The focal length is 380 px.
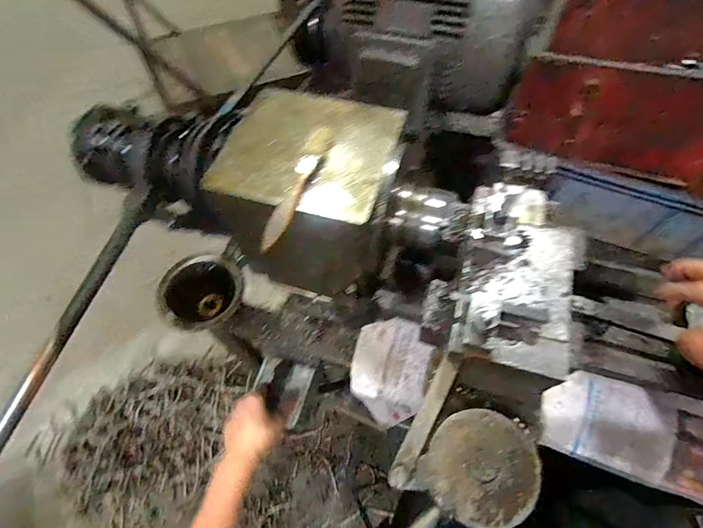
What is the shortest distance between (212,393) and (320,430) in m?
0.354

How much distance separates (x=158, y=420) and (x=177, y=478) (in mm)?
203

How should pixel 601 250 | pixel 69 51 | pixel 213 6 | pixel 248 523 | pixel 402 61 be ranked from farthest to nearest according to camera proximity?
pixel 213 6 > pixel 69 51 > pixel 248 523 > pixel 601 250 > pixel 402 61

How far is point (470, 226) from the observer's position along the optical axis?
506 mm

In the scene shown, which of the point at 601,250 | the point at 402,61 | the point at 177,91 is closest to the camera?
the point at 402,61

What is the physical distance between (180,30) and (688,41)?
2141 mm

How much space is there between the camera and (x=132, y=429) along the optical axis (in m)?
1.110

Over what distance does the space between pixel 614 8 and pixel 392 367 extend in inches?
25.73

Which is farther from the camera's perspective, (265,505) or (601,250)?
(265,505)

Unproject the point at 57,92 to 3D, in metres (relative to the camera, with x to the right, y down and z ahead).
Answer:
(-1.048, -0.609, 1.342)

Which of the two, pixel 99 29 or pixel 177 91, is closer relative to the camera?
pixel 99 29

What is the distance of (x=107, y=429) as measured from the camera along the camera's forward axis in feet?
3.668

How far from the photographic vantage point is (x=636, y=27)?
0.591 meters

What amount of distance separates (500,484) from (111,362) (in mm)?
1527

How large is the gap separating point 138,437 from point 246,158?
109.3 cm

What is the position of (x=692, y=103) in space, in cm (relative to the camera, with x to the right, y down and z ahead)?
(41.1, -19.4, 45.5)

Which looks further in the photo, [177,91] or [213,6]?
[213,6]

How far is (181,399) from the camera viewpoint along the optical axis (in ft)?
3.693

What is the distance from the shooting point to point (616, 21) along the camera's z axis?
596 mm

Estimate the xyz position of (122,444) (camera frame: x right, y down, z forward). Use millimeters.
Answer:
(-675, 531, 1111)

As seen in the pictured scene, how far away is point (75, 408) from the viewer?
129.3 cm

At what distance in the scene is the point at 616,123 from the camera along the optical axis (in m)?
0.514

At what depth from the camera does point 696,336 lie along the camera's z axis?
0.959 feet
